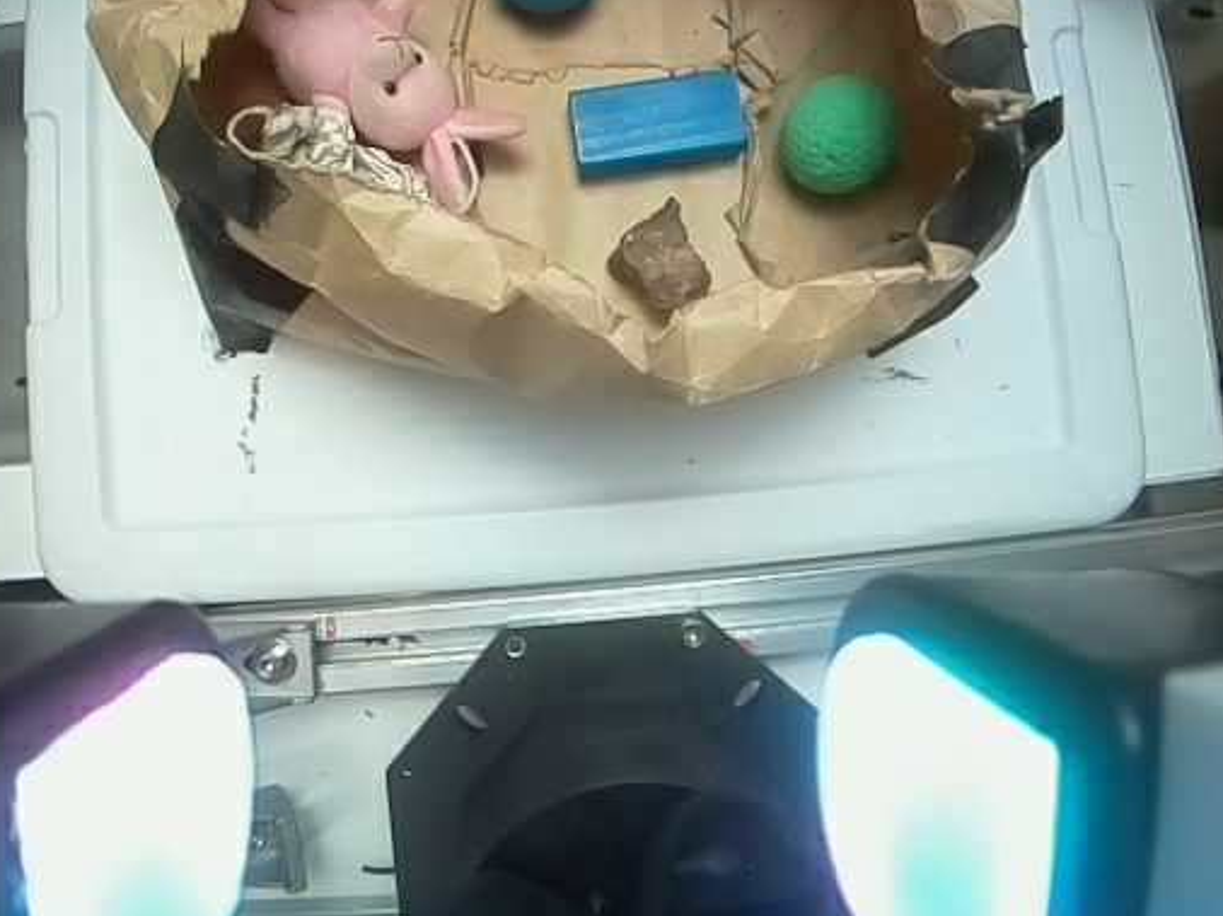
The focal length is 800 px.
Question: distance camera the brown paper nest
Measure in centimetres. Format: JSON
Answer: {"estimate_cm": 18.9}

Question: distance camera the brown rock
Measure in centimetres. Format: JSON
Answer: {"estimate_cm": 27.0}

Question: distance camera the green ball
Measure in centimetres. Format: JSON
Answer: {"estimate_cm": 26.3}

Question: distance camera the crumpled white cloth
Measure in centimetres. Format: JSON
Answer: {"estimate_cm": 25.7}

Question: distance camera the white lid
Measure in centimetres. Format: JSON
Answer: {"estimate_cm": 28.9}

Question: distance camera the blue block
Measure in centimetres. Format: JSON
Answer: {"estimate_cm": 28.5}

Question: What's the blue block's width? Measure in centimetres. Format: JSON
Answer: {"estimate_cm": 3.2}

